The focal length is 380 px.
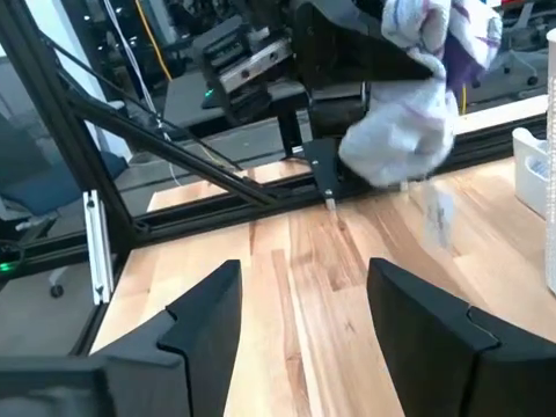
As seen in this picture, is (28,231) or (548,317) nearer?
(548,317)

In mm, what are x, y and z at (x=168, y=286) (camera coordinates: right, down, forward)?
(-138, 99, 471)

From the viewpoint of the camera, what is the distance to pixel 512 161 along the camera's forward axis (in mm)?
533

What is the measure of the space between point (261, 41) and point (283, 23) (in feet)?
0.056

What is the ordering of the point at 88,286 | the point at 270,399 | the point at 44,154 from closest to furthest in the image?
the point at 270,399, the point at 88,286, the point at 44,154

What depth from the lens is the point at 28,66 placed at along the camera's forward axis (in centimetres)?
42.4

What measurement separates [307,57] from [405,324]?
0.178 m

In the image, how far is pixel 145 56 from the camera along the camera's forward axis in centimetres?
331.7

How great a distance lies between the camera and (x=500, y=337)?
0.061m

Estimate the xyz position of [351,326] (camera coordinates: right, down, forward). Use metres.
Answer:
(0.070, 0.112, 0.355)

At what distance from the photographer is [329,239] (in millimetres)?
477

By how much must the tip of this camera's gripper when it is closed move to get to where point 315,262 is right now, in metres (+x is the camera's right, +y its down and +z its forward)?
(0.035, 0.046, 0.336)

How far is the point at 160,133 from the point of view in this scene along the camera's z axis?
509mm

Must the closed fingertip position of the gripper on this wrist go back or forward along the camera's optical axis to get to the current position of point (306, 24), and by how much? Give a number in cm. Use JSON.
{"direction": "forward", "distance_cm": 9.7}

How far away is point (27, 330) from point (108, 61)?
243.5cm

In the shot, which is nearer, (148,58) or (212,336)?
(212,336)

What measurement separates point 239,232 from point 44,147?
2103 mm

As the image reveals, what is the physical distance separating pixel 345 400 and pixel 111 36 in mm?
3651

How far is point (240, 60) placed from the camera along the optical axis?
21.7 cm

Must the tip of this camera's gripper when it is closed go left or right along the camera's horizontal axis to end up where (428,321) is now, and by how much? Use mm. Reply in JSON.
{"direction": "right", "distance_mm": 19}

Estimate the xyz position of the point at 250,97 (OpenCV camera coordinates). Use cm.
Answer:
(-1.7, -7.0, 23.5)

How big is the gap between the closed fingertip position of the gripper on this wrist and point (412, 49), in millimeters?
139

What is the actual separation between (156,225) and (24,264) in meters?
0.213

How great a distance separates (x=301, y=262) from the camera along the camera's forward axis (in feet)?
1.479

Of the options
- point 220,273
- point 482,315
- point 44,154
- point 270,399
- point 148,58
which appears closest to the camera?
point 482,315

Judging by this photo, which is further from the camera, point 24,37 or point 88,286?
point 88,286

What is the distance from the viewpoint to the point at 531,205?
434 mm
